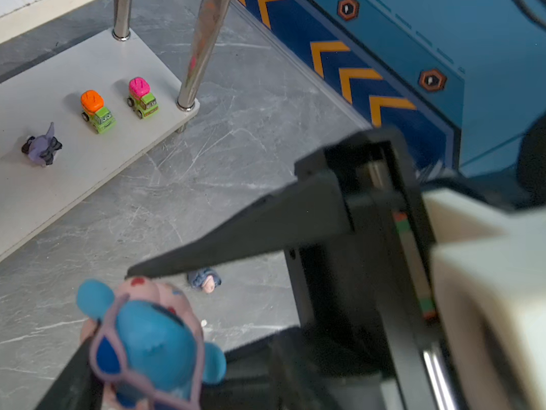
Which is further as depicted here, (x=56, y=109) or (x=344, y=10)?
(x=344, y=10)

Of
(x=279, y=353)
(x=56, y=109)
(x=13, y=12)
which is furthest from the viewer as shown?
(x=56, y=109)

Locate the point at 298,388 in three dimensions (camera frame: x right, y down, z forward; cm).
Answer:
(0.4, 3.8, 8.6)

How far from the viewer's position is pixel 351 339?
0.466 feet

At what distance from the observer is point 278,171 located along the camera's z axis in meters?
0.617

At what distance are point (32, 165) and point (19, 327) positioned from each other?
188 millimetres

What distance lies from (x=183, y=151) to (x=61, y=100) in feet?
0.671

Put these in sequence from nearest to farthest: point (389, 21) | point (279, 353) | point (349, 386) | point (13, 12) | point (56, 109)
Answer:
point (279, 353) < point (349, 386) < point (13, 12) < point (56, 109) < point (389, 21)

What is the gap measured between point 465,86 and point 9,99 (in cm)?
74.0

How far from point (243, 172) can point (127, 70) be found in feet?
0.813

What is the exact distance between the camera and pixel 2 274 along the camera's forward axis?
0.384 m

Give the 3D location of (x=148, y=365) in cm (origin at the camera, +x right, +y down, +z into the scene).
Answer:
(-3.1, 3.7, 8.5)

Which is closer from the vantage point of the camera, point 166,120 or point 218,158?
point 166,120

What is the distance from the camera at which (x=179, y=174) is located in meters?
0.534

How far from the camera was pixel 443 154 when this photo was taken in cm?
77.5

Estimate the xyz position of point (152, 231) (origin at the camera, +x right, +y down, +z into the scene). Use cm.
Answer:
(-17.9, 3.8, 48.7)

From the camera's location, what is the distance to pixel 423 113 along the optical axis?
740 millimetres

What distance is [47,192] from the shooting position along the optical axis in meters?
0.379

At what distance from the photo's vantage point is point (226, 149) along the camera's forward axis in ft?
1.920

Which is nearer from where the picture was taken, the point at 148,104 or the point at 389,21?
the point at 148,104

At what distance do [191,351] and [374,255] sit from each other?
6.5cm

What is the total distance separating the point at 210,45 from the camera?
0.394m

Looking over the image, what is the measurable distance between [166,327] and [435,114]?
0.745 meters
